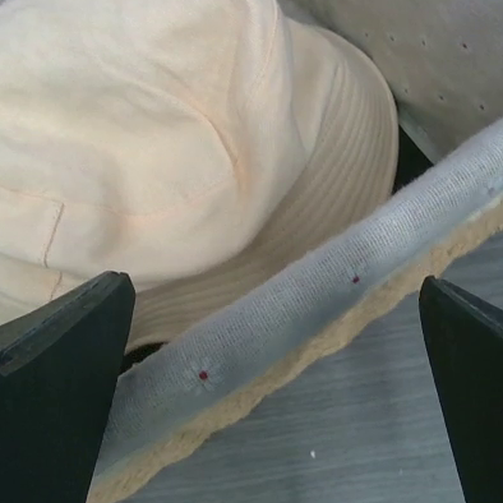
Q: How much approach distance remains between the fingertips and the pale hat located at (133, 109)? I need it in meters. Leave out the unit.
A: 0.086
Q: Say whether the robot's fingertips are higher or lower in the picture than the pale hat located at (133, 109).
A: lower
